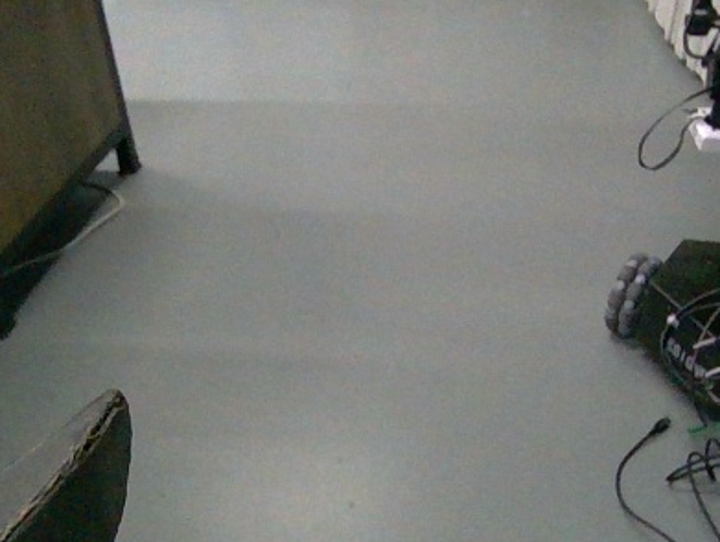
[request] From where this photo was taken, how far away is the spot at pixel x=35, y=491, in cm?
[reply] 7.8 centimeters
[request] Estimate, in the real 3D scene, the distance from the spot at pixel x=634, y=282 to the spot at pixel x=35, y=491. Give it in cm.
[reply] 113.7 centimeters
[request] How far back from the lens is the spot at pixel x=74, y=491, in cm?
[reply] 8.2 centimeters
